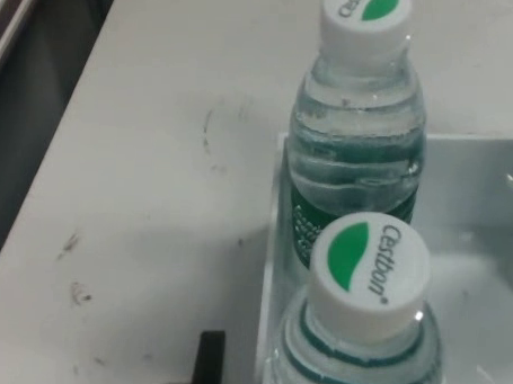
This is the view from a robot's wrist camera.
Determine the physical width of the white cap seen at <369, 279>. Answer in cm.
I'd say 3.1 cm.

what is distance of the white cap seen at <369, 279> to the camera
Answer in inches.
The depth is 7.0 in.

